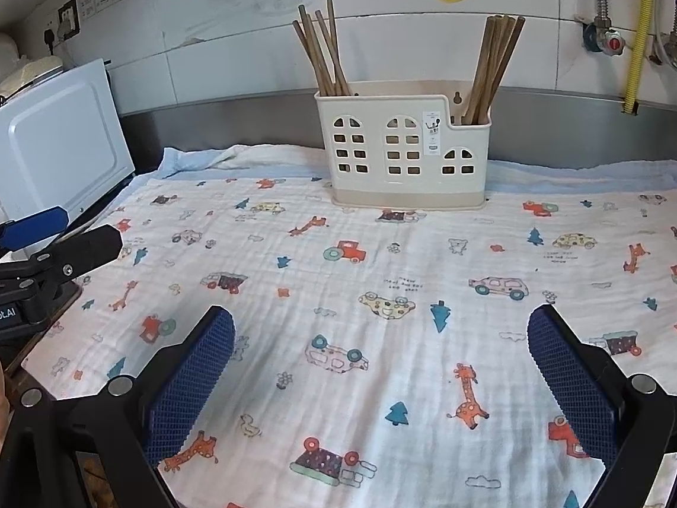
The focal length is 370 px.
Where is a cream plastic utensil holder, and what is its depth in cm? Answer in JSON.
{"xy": [406, 151], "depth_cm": 40.2}
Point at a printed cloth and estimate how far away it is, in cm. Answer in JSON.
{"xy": [409, 308], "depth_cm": 31.0}
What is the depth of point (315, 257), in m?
0.380
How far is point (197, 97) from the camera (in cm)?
59.3
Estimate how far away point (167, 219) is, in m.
0.469
